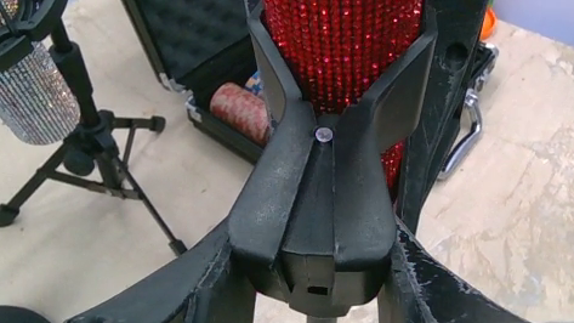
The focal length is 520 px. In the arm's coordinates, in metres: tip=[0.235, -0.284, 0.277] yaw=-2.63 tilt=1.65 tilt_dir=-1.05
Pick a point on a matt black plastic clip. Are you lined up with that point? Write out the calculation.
Matt black plastic clip: at (327, 194)
Where the gripper would land if lowered straight down: (317, 223)
Offset right in the picture ≈ 0.001 m
Offset up in the picture ≈ -0.017 m (as if seen from straight overhead; perspective puts the point's pixel above the landing spot)
Picture right, in the arm's axes = (cos(yaw), sin(yaw)) = (cos(-2.63), sin(-2.63)) = (-0.872, -0.490)
Picture up, in the arm's axes = (-sin(yaw), cos(yaw)) = (0.490, -0.872)
Move = offset right × picture right + offset up × picture up = 0.001 × (-0.872, -0.490) + (-0.017) × (0.490, -0.872) = (-0.009, 0.014) m
New position = tip + move = (0.235, -0.284) + (-0.009, 0.014) = (0.226, -0.270) m
Distance to move = √((-0.009)² + 0.014²) = 0.017 m
Lined up (within 0.02 m)? 0.017 < 0.02, so yes
